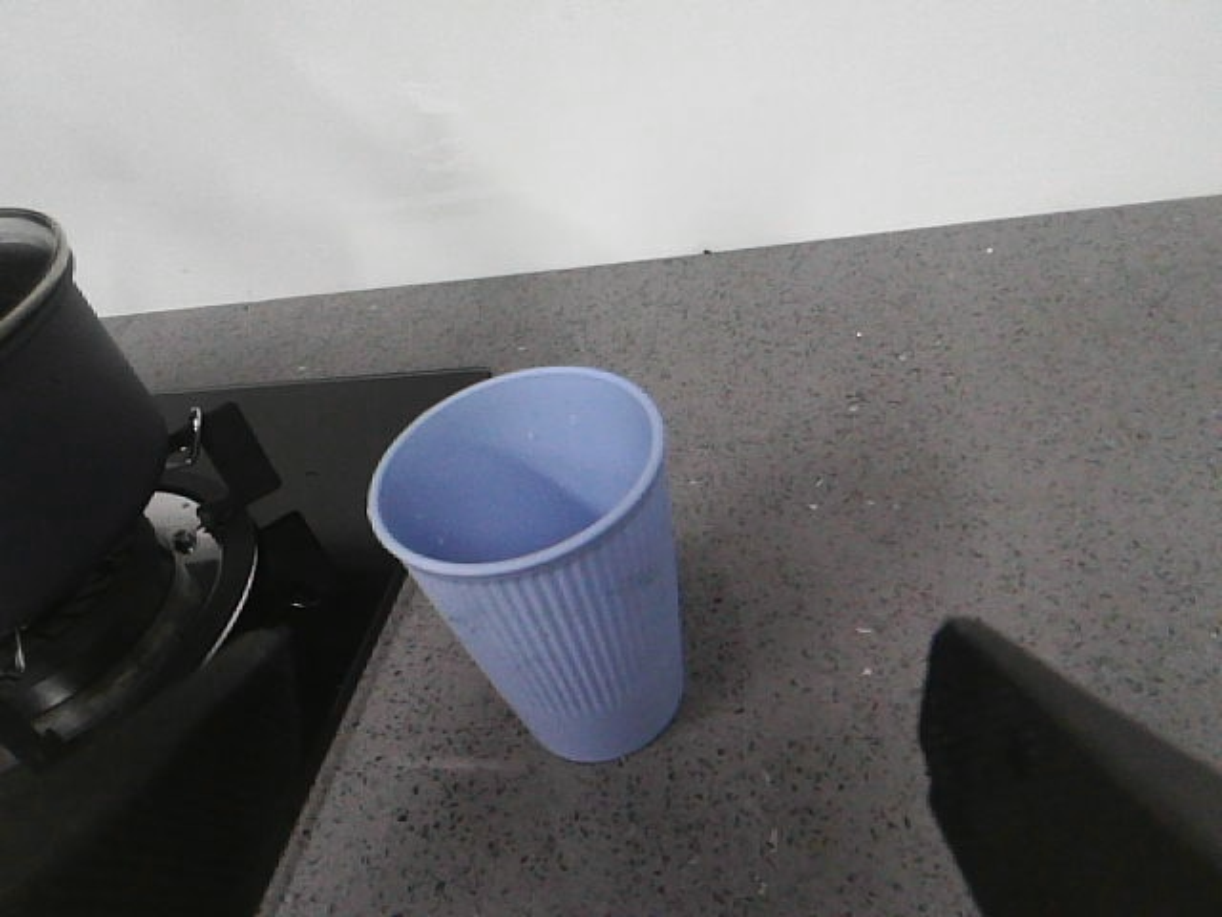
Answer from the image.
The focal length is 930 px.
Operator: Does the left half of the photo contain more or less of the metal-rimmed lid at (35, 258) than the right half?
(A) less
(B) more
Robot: B
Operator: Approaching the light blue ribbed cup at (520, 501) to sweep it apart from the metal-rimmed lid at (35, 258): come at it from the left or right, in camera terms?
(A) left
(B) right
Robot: A
